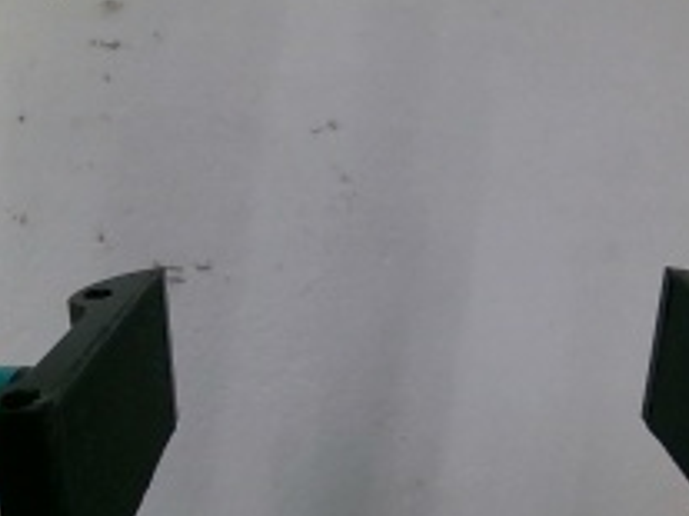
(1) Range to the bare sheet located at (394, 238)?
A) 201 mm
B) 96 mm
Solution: A
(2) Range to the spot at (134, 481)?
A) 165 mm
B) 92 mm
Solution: B
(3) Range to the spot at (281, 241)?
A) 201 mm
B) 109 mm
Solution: A
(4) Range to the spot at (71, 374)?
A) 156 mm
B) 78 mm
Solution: B
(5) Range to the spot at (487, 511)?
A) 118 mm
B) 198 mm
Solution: B
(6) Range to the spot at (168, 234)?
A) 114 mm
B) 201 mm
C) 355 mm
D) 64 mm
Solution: B
